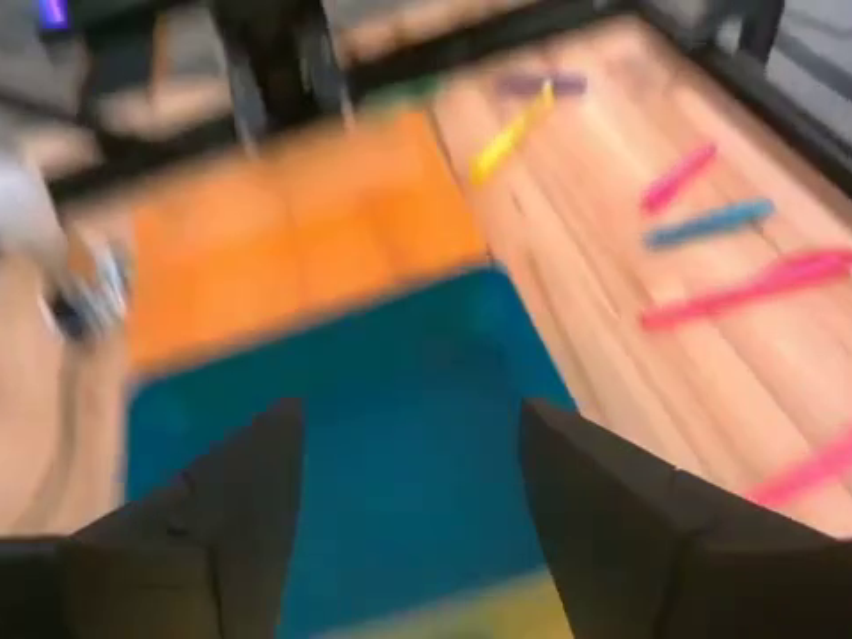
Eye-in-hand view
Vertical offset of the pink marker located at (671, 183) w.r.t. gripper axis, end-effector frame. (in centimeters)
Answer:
up: 0.3 cm
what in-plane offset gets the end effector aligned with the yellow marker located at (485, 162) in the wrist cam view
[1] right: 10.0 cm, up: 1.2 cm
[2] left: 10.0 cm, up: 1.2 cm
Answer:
1
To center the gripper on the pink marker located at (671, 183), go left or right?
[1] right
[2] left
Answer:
1
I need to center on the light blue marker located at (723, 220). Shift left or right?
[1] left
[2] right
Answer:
2
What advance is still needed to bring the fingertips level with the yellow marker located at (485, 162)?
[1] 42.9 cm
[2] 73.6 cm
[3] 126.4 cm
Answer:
1
